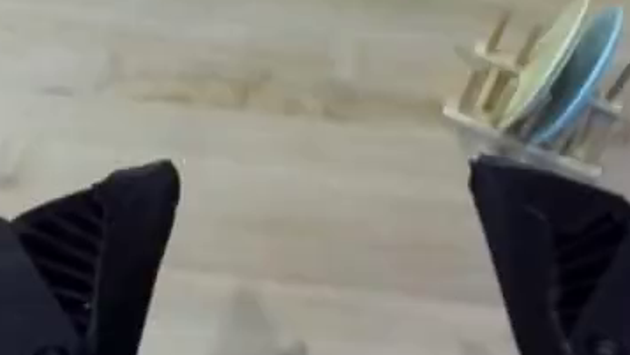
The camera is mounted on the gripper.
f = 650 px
**Question:** Hey, which is nearer the camera, the pale blue plate near (592,73) or the spot at (493,71)? Reply in plain English.
**Answer:** In the comparison between the pale blue plate near (592,73) and the spot at (493,71), the closer to the camera is the pale blue plate near (592,73).

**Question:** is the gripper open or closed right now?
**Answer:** open

**Question:** Now find how far the spot at (230,129) is from the cream plate near (551,55). Reply in plain English.
**Answer:** Straight-line distance, the cream plate near (551,55) to the spot at (230,129): 0.243 m.

**Question:** checking depth order, the spot at (299,101) or the cream plate near (551,55) nearer the camera? Reply in plain English.
**Answer:** Looking at the spot at (299,101) and the cream plate near (551,55), the camera sits closer to the cream plate near (551,55).

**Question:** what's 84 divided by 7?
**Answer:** 12

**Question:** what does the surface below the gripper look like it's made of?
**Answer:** light wood, or something wood-look

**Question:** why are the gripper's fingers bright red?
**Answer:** they aren't red, they're black.

